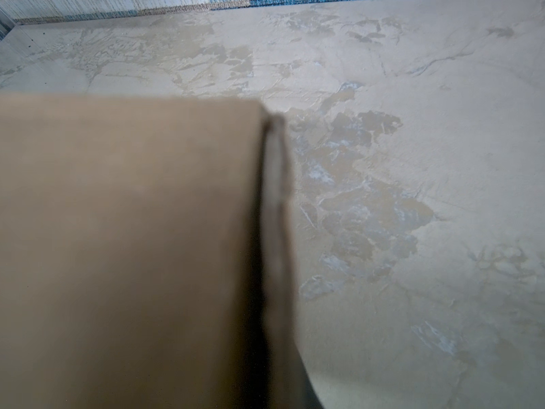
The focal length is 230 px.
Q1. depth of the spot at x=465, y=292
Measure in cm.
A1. 15.4

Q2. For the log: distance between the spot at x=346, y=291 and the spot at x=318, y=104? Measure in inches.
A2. 6.6

